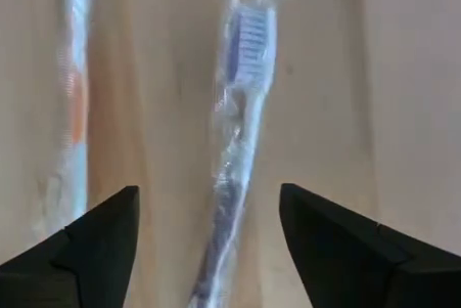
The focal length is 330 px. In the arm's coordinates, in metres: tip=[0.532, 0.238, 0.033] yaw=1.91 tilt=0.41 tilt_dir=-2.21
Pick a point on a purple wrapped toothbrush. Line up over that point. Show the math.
Purple wrapped toothbrush: at (232, 139)
Spot straight below the gripper: (226, 189)
Gap right in the picture ≈ 0.002 m
Gap up in the picture ≈ 0.021 m
Picture right, in the arm's axes = (cos(yaw), sin(yaw)) = (cos(1.91), sin(1.91)) = (-0.333, 0.943)
Picture up, in the arm's axes = (-sin(yaw), cos(yaw)) = (-0.943, -0.333)
Move = gap right · picture right + gap up · picture up = 0.002 · (-0.333, 0.943) + 0.021 · (-0.943, -0.333) = (-0.020, -0.005) m
Target = tip + move = (0.532, 0.238) + (-0.020, -0.005) = (0.512, 0.233) m
Length of the move = √((-0.020)² + (-0.005)²) = 0.021 m
Lined up to begin with (within 0.02 m)? 0.021 ≥ 0.02, so no
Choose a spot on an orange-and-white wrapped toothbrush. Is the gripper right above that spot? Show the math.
Orange-and-white wrapped toothbrush: at (73, 86)
Spot straight below the gripper: (226, 189)
Gap right in the picture ≈ -0.067 m
Gap up in the picture ≈ 0.043 m
Picture right, in the arm's axes = (cos(yaw), sin(yaw)) = (cos(1.91), sin(1.91)) = (-0.333, 0.943)
Picture up, in the arm's axes = (-sin(yaw), cos(yaw)) = (-0.943, -0.333)
Move = gap right · picture right + gap up · picture up = -0.067 · (-0.333, 0.943) + 0.043 · (-0.943, -0.333) = (-0.018, -0.077) m
Target = tip + move = (0.532, 0.238) + (-0.018, -0.077) = (0.514, 0.161) m
Length of the move = √((-0.018)² + (-0.077)²) = 0.079 m
Lined up (within 0.02 m)? 0.079 ≥ 0.02, so no
